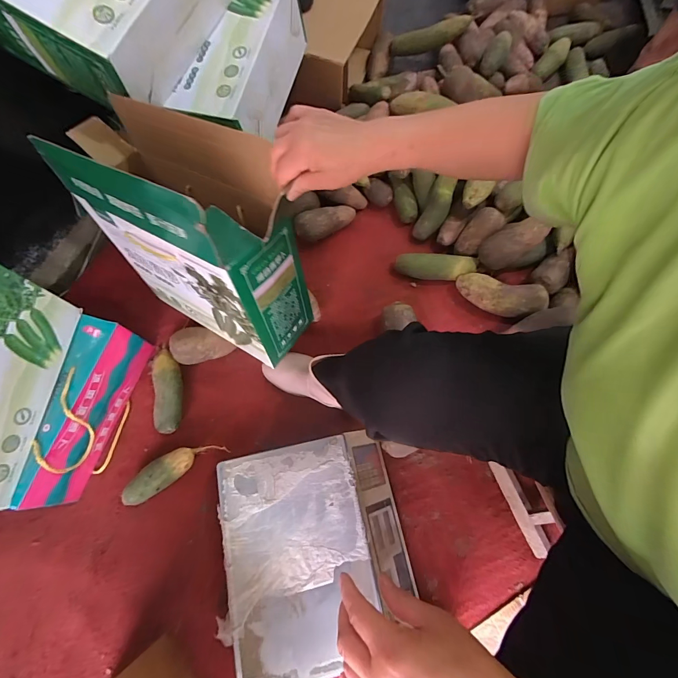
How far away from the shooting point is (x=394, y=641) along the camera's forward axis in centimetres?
23.5

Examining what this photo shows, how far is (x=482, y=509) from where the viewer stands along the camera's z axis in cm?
66.9

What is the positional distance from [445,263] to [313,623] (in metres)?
0.728

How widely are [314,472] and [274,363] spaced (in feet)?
0.693

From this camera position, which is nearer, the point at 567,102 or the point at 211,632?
the point at 567,102

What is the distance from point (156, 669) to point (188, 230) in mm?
669

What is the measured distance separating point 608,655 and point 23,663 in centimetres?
89.8

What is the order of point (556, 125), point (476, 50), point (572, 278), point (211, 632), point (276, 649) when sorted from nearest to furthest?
point (556, 125) < point (276, 649) < point (211, 632) < point (572, 278) < point (476, 50)

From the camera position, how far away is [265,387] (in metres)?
0.749

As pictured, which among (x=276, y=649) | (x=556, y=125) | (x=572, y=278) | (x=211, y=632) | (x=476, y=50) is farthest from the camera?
(x=476, y=50)

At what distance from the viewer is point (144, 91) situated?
0.587m

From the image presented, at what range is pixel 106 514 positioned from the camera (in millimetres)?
658

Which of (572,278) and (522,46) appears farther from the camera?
(522,46)

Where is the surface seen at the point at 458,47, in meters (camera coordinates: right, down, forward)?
(0.348, -0.847, 0.989)

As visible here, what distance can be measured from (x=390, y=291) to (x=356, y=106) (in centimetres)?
50.4

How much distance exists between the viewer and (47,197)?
35.90 inches

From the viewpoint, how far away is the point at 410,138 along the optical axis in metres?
0.343

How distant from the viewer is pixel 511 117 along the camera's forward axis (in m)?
0.335

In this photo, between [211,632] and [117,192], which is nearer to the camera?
[117,192]

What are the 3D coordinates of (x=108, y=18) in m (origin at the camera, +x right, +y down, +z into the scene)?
(-0.322, -0.446, 0.474)

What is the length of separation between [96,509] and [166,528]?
0.148 m

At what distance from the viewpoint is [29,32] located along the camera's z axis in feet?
1.626

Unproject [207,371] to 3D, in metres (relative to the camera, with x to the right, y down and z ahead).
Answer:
(-0.289, 0.072, 0.750)
